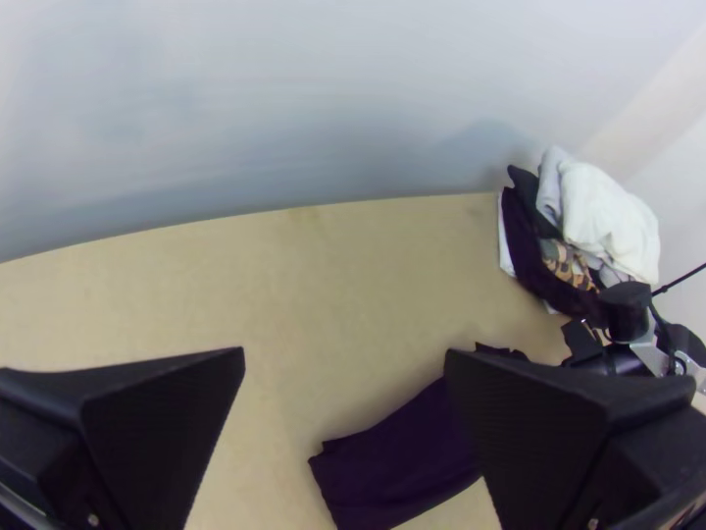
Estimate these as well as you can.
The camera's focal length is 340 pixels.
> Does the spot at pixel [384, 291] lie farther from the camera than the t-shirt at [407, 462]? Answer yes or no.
Yes.
